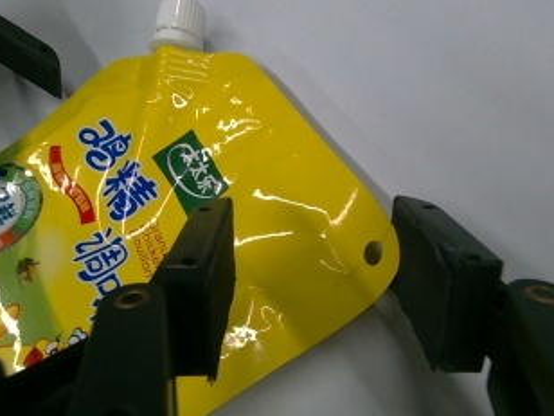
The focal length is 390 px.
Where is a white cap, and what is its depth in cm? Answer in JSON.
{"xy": [178, 29], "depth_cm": 15.4}
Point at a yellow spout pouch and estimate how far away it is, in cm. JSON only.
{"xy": [178, 132], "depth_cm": 15.3}
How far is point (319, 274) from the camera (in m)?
0.12
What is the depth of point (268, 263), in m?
0.12
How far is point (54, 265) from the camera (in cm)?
14.6
